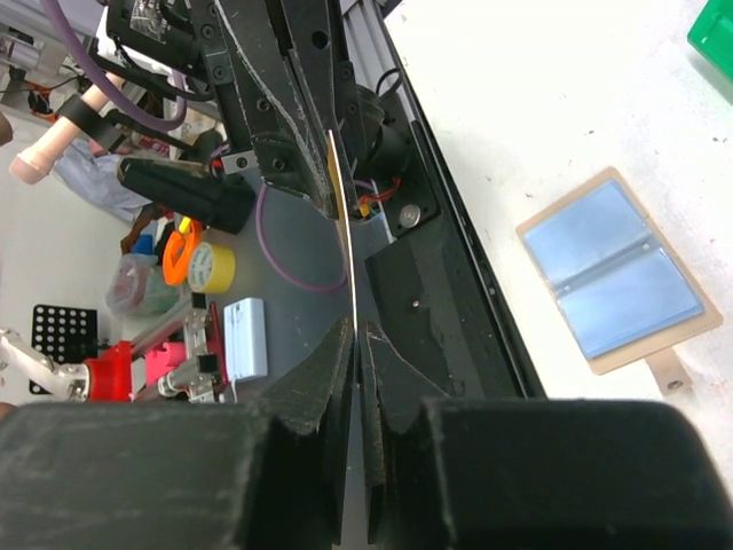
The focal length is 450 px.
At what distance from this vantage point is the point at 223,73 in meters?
0.216

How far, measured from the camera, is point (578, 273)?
0.410 metres

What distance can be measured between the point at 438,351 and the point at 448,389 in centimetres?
4.2

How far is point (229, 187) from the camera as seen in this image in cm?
77.4

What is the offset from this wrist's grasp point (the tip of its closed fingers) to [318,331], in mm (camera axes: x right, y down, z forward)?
(-59, 61, 471)

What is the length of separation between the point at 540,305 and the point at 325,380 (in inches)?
15.05

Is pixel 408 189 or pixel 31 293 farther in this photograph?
pixel 31 293

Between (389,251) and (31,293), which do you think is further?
(31,293)

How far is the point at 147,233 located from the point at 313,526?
2.695 meters

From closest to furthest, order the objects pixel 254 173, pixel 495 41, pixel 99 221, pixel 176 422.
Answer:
pixel 176 422 < pixel 495 41 < pixel 254 173 < pixel 99 221

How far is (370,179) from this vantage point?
555 millimetres

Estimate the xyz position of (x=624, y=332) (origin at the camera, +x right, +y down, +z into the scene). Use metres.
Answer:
(0.217, 0.050, 0.373)

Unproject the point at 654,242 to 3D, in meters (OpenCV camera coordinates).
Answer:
(0.244, -0.026, 0.375)

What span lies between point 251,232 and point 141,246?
192.7 centimetres

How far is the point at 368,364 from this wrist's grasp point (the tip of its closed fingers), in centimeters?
4.7

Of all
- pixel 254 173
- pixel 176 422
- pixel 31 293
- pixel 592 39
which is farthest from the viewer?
pixel 31 293

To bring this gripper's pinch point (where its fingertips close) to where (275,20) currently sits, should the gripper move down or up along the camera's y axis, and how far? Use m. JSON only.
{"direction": "up", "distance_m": 0.132}

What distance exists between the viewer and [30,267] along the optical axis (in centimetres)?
215.4

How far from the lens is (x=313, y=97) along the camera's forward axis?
0.626 ft

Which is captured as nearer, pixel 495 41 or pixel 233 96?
pixel 233 96

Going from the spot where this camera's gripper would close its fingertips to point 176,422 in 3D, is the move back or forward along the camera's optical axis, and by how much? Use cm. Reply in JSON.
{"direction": "back", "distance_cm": 11.7}

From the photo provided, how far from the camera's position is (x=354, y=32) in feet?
2.216

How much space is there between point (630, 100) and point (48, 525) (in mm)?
493

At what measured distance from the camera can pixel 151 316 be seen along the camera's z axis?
2.384 meters

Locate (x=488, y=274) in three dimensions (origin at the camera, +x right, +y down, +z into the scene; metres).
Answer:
(0.131, 0.001, 0.475)

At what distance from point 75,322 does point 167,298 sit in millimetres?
426

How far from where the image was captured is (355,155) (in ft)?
0.814
